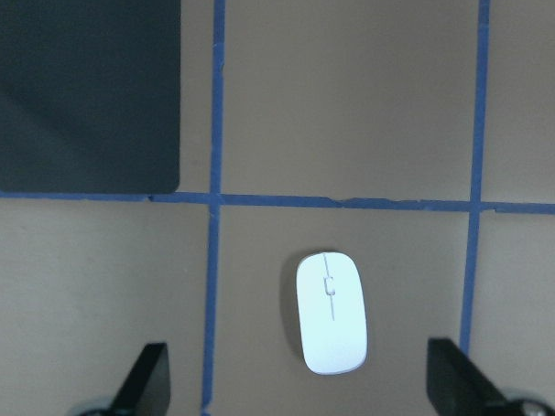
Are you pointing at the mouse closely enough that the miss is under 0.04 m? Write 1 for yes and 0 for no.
0
